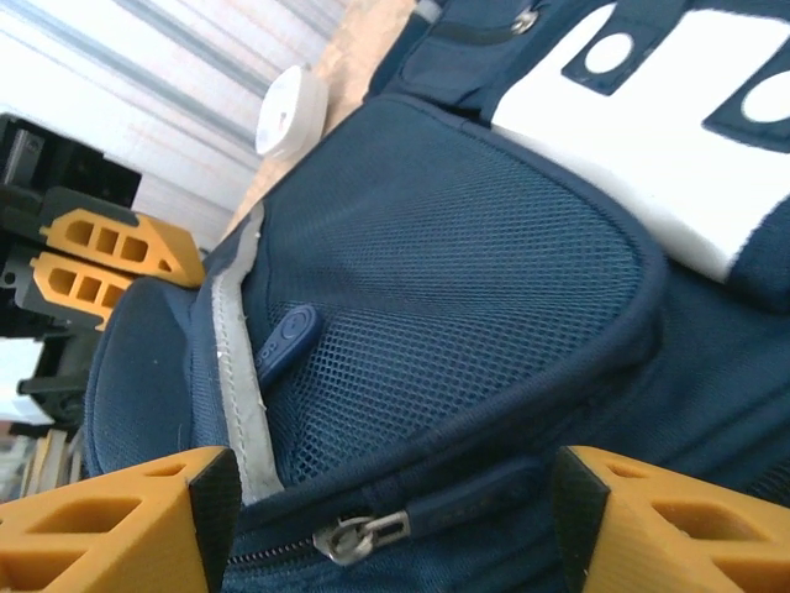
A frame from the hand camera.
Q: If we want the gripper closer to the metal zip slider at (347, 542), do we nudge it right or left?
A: left
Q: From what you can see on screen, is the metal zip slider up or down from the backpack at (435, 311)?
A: down
